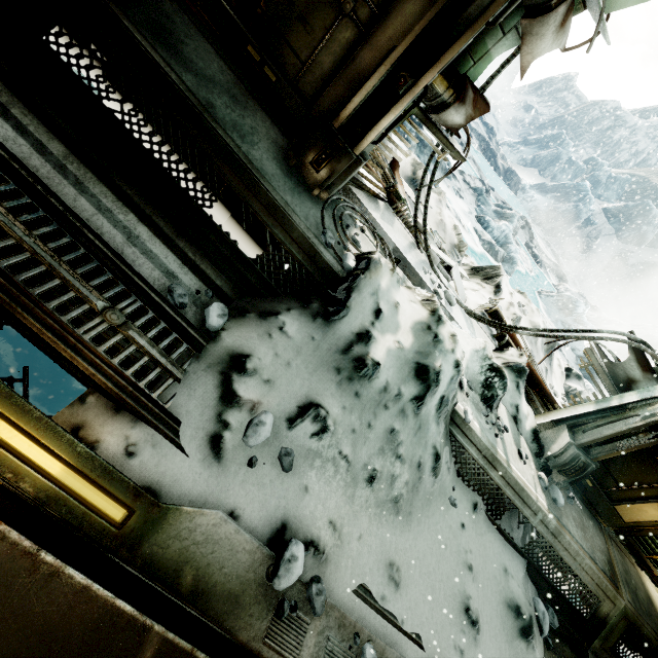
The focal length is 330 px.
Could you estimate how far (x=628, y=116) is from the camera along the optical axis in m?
76.7

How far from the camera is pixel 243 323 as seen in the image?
82.3 inches

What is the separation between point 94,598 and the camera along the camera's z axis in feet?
3.93

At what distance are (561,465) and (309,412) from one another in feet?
10.2

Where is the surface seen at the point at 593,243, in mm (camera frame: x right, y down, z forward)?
(31207, -10119, 38781)

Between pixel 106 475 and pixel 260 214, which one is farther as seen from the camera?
pixel 260 214

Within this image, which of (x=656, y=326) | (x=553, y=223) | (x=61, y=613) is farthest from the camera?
(x=553, y=223)

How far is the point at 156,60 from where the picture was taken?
2.04 m

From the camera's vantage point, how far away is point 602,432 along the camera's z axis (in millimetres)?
3291

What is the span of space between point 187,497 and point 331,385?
3.27ft

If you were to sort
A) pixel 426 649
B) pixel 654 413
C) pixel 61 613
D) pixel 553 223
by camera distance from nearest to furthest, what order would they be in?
pixel 61 613
pixel 426 649
pixel 654 413
pixel 553 223

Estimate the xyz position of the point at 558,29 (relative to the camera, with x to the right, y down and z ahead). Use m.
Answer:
(1.64, -2.13, 2.34)

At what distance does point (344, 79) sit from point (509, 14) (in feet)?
4.06

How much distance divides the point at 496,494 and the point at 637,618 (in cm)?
242

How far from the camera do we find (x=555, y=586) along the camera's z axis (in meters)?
3.27

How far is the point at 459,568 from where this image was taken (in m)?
2.52

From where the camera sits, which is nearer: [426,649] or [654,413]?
[426,649]

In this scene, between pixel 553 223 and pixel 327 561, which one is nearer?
pixel 327 561

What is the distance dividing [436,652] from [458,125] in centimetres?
398

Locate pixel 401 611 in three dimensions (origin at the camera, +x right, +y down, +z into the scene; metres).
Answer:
(0.45, 1.75, 2.04)

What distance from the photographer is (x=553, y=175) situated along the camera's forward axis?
156ft

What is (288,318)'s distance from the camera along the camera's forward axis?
7.20ft

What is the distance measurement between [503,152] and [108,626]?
173ft
